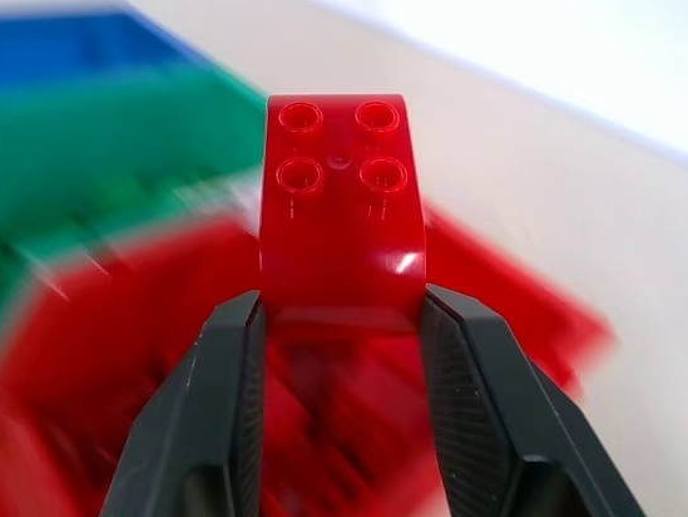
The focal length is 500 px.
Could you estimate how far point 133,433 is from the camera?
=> About 6.1 cm.
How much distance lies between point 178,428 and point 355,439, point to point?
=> About 13.2 cm.
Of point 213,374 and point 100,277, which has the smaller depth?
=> Point 213,374.
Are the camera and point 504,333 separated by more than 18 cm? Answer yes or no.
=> No.
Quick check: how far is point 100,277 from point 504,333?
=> About 12.6 cm.
